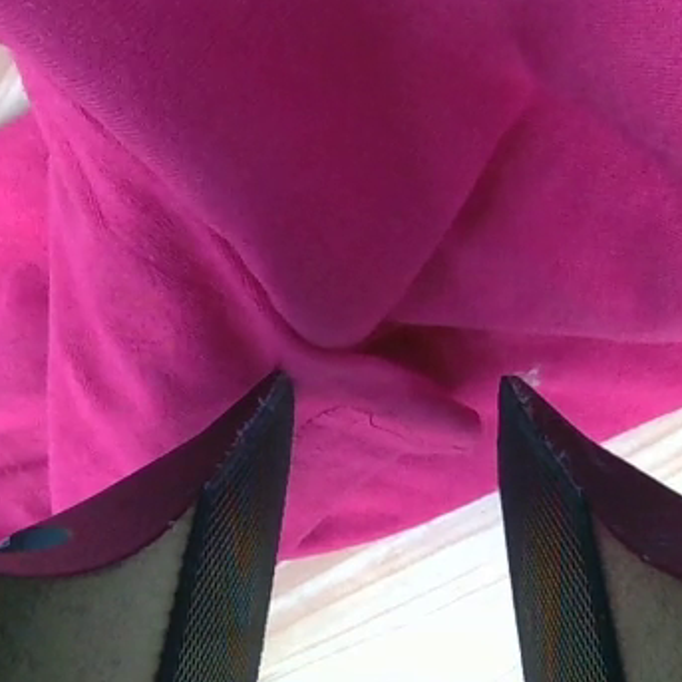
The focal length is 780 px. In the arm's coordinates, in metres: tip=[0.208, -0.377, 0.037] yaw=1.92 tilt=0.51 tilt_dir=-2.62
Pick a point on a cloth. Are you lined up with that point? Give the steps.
Cloth: pixel (422, 106)
Where the gripper would land: (393, 402)
Gap right in the picture ≈ 0.006 m
Gap up in the picture ≈ 0.058 m
Picture right, in the arm's axes = (cos(yaw), sin(yaw)) = (cos(1.92), sin(1.92)) = (-0.342, 0.940)
Picture up, in the arm's axes = (-sin(yaw), cos(yaw)) = (-0.940, -0.342)
Move = gap right * picture right + gap up * picture up = 0.006 * (-0.342, 0.940) + 0.058 * (-0.940, -0.342) = (-0.057, -0.014) m
New position = tip + move = (0.208, -0.377) + (-0.057, -0.014) = (0.151, -0.391) m
Length of the move = sqrt((-0.057)^2 + (-0.014)^2) = 0.059 m
Lined up (within 0.02 m)? 0.059 >= 0.02, so no
